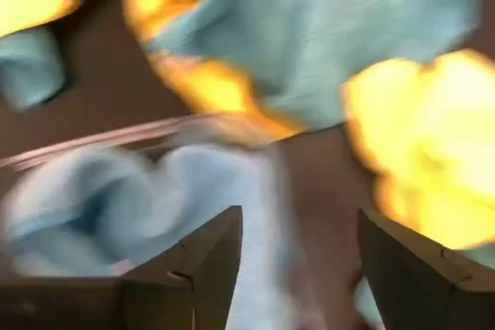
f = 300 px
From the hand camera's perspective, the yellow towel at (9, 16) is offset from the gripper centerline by 82 millimeters up.
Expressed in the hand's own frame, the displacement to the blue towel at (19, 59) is 194 millimeters left, 54 millimeters up and 129 millimeters forward.
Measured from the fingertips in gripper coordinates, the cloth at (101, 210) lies 120 millimeters left, 35 millimeters down and 68 millimeters forward.
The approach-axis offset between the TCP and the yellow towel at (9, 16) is 134 millimeters.
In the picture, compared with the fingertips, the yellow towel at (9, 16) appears higher.
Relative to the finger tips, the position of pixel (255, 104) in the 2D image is higher.
